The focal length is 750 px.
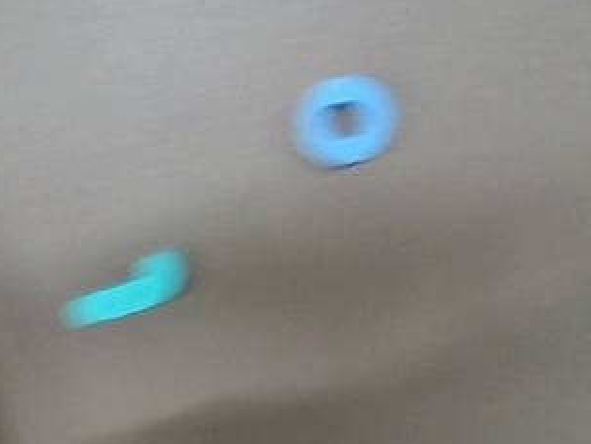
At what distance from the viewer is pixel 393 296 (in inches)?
9.05

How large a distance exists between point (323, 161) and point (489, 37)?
0.06 m

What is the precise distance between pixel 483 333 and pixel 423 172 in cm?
5.2

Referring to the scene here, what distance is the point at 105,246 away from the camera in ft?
0.73

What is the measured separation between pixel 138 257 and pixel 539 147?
12.3 centimetres

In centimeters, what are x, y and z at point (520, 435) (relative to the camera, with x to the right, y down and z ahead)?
(6.9, 6.6, 23.7)

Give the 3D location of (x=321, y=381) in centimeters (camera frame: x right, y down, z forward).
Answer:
(0.8, 4.9, 23.1)

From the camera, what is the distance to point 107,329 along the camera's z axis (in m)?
0.23

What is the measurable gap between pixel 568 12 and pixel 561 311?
0.287 ft

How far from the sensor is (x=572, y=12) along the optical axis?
0.23 metres

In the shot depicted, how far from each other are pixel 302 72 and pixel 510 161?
6.7 centimetres

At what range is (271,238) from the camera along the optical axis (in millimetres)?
226

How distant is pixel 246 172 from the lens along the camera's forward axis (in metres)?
0.22

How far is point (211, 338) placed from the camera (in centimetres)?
22.8

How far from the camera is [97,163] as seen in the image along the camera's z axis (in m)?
0.22

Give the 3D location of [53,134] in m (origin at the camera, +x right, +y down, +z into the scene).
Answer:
(-0.073, -0.026, 0.218)

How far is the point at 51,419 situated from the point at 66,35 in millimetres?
118

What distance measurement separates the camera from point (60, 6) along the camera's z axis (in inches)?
8.47
